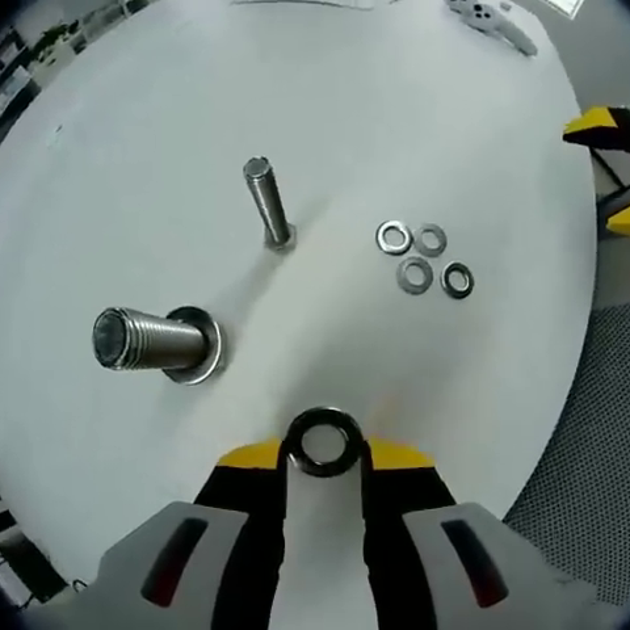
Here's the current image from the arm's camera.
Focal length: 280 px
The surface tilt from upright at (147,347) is 0 deg.
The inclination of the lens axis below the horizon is 82 deg.
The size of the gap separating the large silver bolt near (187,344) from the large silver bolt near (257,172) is 4.4 cm.
